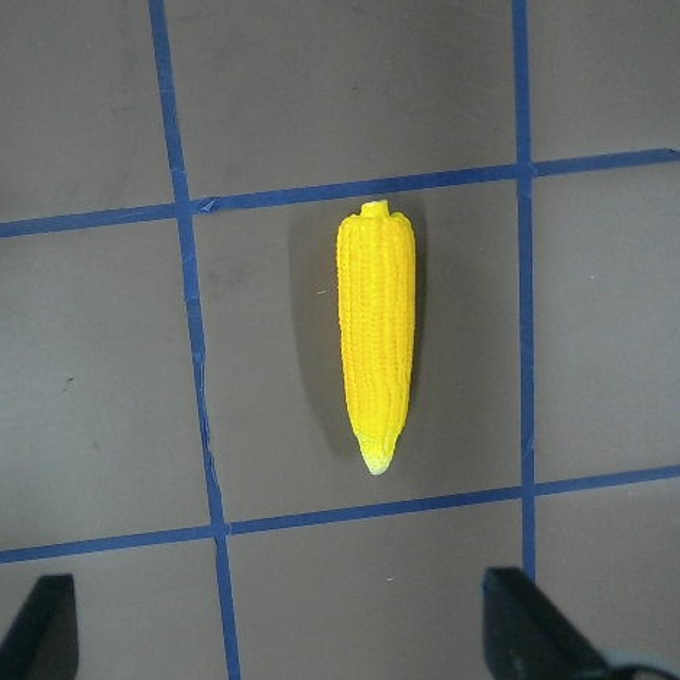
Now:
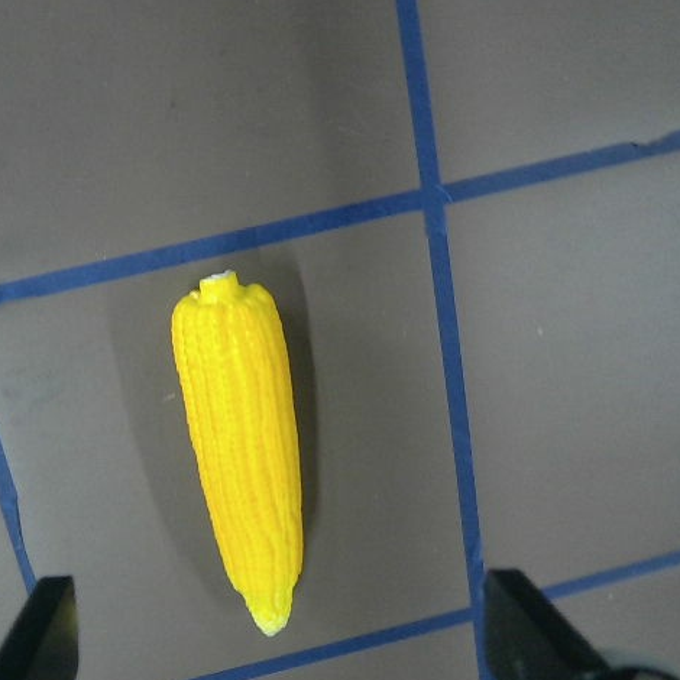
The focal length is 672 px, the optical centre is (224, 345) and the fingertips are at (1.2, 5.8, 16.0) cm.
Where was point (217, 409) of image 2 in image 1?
[367, 289]
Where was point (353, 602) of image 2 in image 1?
[435, 468]
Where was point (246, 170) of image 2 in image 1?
[397, 137]
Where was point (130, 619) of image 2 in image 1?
[270, 457]
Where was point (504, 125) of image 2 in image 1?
[579, 126]
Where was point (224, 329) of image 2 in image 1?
[380, 233]
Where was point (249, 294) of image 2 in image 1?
[396, 216]
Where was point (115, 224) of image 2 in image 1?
[303, 165]
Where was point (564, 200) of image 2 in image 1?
[619, 184]
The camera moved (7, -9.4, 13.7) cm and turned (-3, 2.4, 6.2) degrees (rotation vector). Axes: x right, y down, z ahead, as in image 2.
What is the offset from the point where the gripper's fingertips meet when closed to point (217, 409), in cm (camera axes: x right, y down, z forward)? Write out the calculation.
Match in image 1: (367, 289)
Lens distortion: small
Without the rotation = (367, 289) rotated by (3, -2.4, -6.2) degrees = (330, 240)
Shift in y = 240 - 409 = -169 px
Pixels from centre = 240 - 345 = -105 px
Depth = (focal length · move down - pixels from centre · move ahead) / shift = (672 · (-9.4) - (-105) · 13.7) / (-169) = (-6316.8 - (-1438.5)) / (-169) = -4878.3 / (-169) = 28.9 cm
Right of the camera = (x - centre x) · depth / focal length = (217 - 224) · 28.9 / 672 = -0.3 cm
Down from the camera = (y - centre y) · depth / focal length = (409 - 345) · 28.9 / 672 = 2.8 cm
Offset = (right, down, depth) - fingertips = (-0.3, 2.8, 28.9) - (1.2, 5.8, 16.0) = (-1.5, -3.0, 12.9) cm
Between the fingers? no
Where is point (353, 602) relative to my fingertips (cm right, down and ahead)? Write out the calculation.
Match in image 1: (435, 468)
Lens distortion: small
Without the rotation = (435, 468) rotated by (3, -2.4, -6.2) degrees = (413, 409)
Shift in y = 409 - 602 = -193 px
Pixels from centre = 409 - 345 = 64 px
Depth = (focal length · move down - pixels from centre · move ahead) / shift = (672 · (-9.4) - 64 · 13.7) / (-193) = (-6316.8 - 876.8) / (-193) = -7193.6 / (-193) = 37.3 cm
Right of the camera = (x - centre x) · depth / focal length = (353 - 224) · 37.3 / 672 = 7.2 cm
Down from the camera = (y - centre y) · depth / focal length = (602 - 345) · 37.3 / 672 = 14.3 cm
Offset = (right, down, depth) - fingertips = (7.2, 14.3, 37.3) - (1.2, 5.8, 16.0) = (6.0, 8.5, 21.3) cm
Between the fingers? no
